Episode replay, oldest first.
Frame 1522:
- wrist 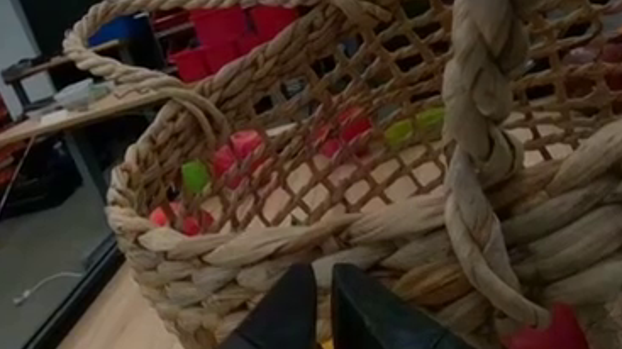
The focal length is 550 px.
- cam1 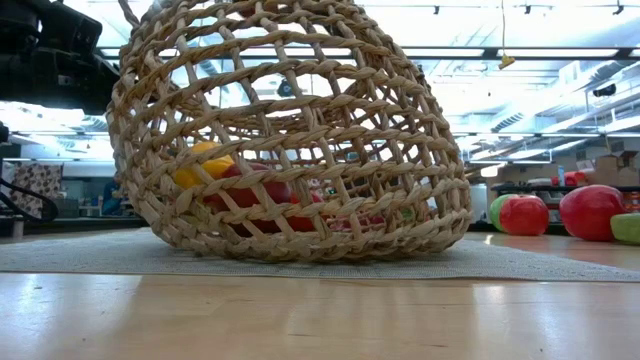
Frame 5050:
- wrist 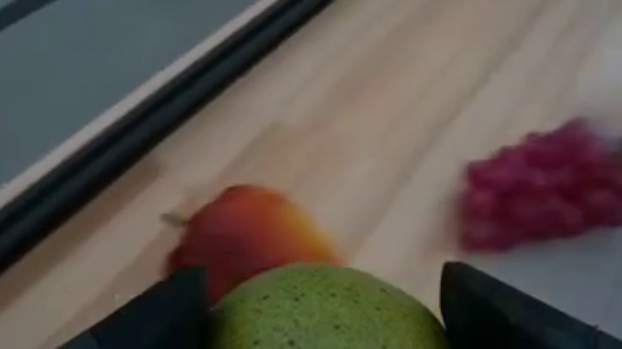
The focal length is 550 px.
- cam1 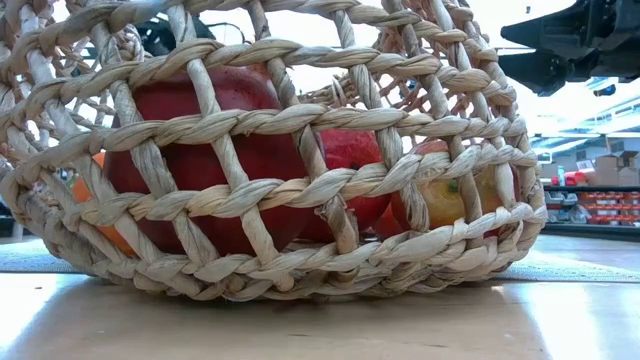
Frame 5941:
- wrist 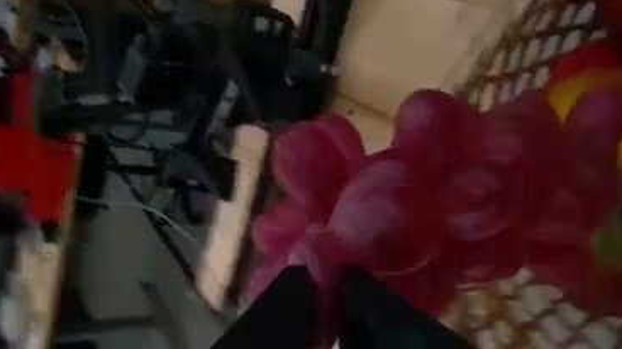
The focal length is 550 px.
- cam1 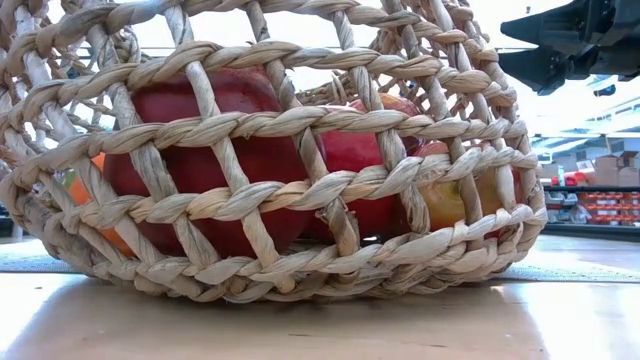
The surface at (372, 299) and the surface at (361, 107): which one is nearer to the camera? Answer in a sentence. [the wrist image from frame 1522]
Depth-wise, of the surface at (372, 299) and the surface at (361, 107), the nearer is the surface at (372, 299).
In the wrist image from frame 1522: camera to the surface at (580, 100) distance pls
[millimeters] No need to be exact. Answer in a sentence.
The surface at (580, 100) appears at a camera distance of 293 mm.
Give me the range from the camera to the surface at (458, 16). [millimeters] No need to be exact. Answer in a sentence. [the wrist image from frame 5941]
The camera is separated from the surface at (458, 16) by 577 mm.
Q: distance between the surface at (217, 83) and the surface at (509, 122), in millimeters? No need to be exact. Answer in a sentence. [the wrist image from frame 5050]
The distance from the surface at (217, 83) to the surface at (509, 122) is 209 mm.
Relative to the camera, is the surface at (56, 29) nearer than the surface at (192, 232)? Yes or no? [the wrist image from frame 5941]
yes
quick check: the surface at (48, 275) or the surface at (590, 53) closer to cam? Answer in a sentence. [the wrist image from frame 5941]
When the surface at (48, 275) and the surface at (590, 53) are compared by distance to the camera, the closer is the surface at (590, 53).
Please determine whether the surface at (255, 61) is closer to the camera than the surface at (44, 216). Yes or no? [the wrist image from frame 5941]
yes
